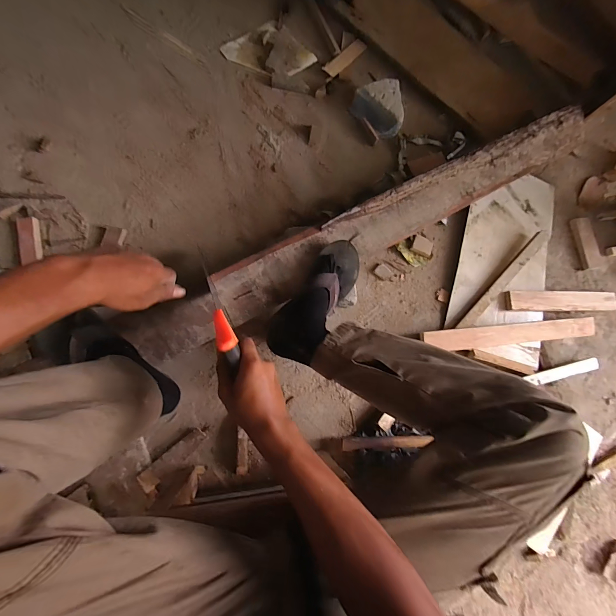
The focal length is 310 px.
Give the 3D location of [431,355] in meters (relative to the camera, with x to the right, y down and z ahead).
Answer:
(0.209, 0.081, 0.520)

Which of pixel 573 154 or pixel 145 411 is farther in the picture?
pixel 573 154

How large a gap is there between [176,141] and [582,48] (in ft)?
3.924

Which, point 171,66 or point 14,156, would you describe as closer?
point 14,156

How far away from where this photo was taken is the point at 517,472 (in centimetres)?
37.8

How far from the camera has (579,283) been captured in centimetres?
88.0

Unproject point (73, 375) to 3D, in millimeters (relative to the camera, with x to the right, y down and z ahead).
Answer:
(-305, 88, 400)

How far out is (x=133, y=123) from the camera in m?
0.782

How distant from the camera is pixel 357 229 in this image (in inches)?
27.26

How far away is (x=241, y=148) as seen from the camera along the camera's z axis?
0.809 meters

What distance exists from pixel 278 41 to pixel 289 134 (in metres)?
0.279

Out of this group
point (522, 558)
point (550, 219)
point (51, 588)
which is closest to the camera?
point (51, 588)

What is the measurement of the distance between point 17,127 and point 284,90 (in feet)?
2.188

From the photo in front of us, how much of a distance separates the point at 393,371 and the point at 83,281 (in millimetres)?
422

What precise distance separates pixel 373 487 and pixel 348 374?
320mm

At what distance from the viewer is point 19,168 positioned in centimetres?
72.4

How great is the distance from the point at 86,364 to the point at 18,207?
0.533 meters

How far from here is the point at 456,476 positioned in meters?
0.389

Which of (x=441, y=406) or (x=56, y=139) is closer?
(x=441, y=406)

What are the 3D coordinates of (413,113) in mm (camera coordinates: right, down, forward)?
(314, -581, 918)

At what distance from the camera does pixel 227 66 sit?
842 mm

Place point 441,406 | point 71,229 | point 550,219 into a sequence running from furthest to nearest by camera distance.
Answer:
point 550,219
point 71,229
point 441,406

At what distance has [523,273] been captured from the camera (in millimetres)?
832
